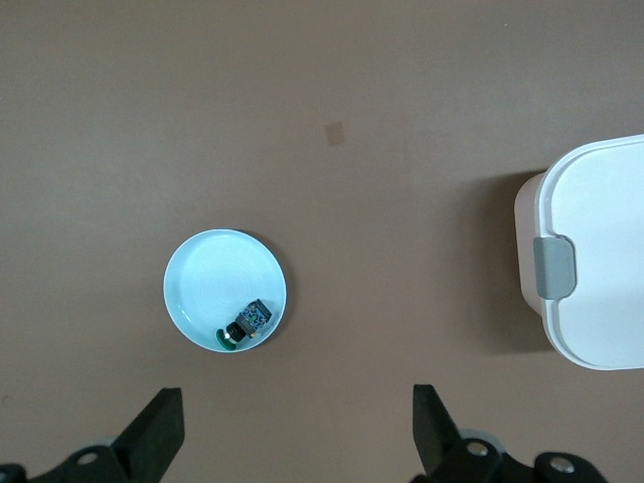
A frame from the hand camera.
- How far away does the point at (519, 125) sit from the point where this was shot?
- 21 inches or so.
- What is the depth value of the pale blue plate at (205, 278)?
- Looks like 23 inches.
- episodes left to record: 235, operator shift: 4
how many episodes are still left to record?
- there are 235 episodes left to record.
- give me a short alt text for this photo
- small object on a pale blue plate
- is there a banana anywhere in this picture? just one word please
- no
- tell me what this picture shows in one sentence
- a small dark object sits on a round pale blue plate on a plain brownish surface, with a white lidded container on the right and black gripper parts along the bottom edge.
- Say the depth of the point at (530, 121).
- Depth: 21 inches.
